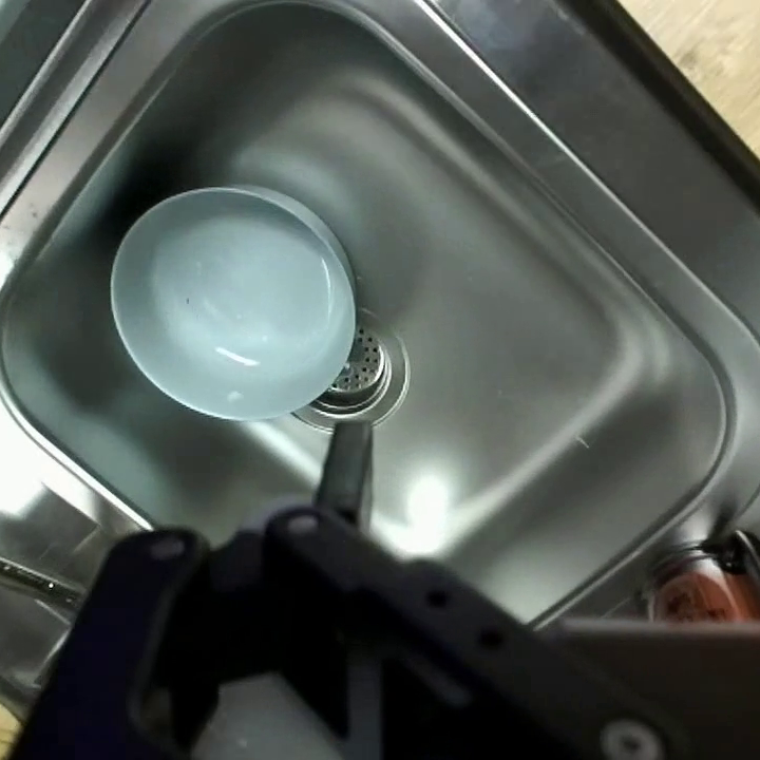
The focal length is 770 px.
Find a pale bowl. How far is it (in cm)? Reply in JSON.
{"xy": [233, 305], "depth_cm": 62.7}
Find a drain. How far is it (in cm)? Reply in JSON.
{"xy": [361, 365], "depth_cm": 64.5}
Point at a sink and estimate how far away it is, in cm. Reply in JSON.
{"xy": [497, 317], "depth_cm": 61.4}
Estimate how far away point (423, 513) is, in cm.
69.2
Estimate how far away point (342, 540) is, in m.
0.11
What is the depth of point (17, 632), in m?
0.54
